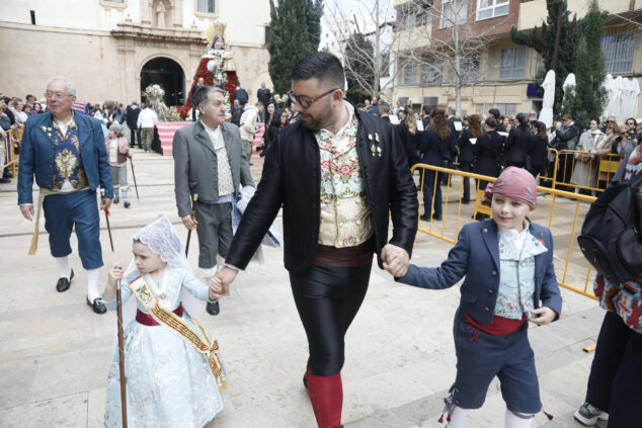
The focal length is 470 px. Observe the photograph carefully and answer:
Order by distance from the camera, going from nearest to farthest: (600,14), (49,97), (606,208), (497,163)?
(606,208) → (49,97) → (497,163) → (600,14)

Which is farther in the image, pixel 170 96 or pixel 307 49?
pixel 170 96

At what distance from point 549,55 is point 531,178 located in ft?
68.4

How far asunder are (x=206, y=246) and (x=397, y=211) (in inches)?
86.4

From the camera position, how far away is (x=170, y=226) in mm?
2656

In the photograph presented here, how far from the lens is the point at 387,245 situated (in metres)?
2.31

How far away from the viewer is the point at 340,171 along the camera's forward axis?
2326 mm

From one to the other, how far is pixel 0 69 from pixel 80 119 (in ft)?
97.6

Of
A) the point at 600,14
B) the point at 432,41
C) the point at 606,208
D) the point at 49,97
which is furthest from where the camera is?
the point at 432,41

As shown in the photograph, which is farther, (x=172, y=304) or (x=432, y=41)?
(x=432, y=41)

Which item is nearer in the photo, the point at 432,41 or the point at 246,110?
the point at 246,110

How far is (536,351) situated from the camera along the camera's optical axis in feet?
12.0

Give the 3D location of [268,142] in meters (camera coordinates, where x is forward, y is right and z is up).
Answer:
(10.84, -1.21, 1.66)

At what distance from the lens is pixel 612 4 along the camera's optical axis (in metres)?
18.8

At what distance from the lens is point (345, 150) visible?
7.67ft

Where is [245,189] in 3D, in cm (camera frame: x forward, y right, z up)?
(424, -68, 22)

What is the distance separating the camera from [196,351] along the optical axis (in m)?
2.62

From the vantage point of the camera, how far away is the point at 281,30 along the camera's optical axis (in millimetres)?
30297

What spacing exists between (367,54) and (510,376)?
23.3m

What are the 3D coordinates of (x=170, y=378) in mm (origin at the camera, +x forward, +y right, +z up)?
(2459, -790, -867)

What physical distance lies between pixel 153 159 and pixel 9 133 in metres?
5.02

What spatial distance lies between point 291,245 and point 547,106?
1397cm

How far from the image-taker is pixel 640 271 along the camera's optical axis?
2004 millimetres
